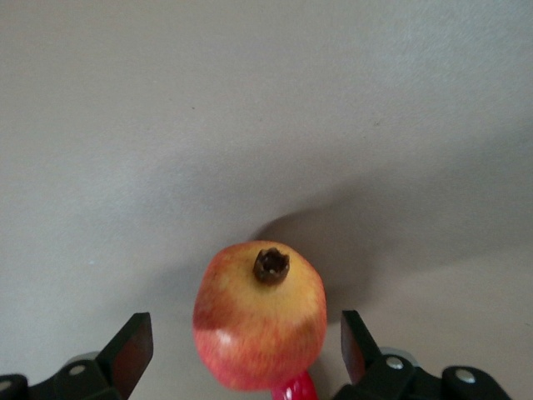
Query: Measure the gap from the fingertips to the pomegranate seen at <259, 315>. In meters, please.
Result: 0.015 meters
